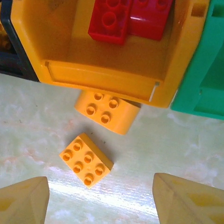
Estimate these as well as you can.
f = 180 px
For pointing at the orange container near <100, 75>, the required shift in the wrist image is up.
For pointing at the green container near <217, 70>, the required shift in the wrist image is up.
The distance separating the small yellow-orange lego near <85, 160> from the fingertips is 9.1 cm.
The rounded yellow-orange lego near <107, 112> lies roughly 8.9 cm from the fingertips.
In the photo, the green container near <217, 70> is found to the right of the gripper.
